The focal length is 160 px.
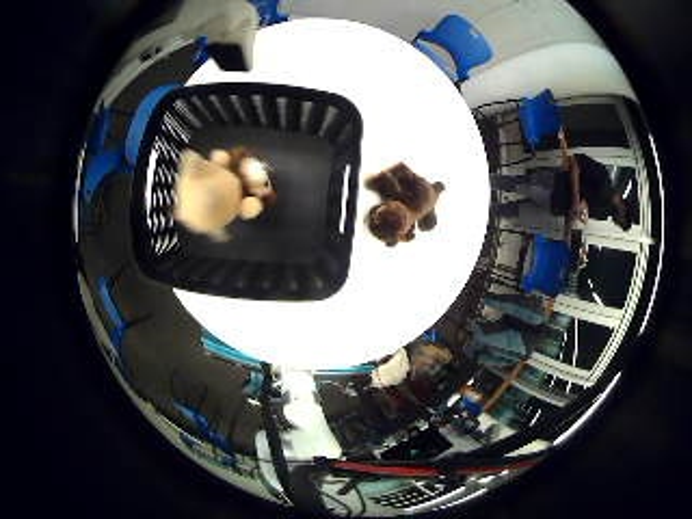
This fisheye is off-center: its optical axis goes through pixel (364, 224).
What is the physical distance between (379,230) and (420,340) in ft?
4.385

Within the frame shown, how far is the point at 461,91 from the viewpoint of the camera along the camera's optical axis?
1518mm

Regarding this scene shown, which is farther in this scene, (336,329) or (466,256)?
(466,256)

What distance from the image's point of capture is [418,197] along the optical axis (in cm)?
33.1

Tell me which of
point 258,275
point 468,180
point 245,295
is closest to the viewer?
point 245,295

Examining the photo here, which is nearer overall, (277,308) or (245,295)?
(245,295)

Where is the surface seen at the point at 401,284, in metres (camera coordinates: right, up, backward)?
(0.094, -0.177, -0.423)

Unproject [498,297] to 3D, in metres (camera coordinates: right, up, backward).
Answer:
(1.177, -0.694, -1.105)

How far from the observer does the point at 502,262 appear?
6.753 ft

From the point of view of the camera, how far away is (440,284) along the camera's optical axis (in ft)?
1.590

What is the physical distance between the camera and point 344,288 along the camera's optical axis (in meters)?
0.362

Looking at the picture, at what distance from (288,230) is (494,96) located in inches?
91.04

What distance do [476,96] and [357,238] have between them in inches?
89.45

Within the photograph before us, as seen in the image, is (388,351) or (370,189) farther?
(388,351)

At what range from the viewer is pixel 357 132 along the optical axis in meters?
0.213

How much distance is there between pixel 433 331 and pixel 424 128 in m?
1.459

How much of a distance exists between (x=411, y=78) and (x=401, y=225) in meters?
0.461

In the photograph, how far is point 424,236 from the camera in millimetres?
441

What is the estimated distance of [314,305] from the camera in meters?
0.336

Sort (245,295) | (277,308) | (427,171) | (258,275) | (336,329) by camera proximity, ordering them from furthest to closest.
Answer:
(427,171)
(336,329)
(277,308)
(258,275)
(245,295)

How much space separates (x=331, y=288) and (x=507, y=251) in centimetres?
290.8

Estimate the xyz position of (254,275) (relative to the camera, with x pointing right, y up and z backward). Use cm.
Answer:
(-18.1, -9.0, -22.1)

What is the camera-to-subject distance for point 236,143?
24.9cm
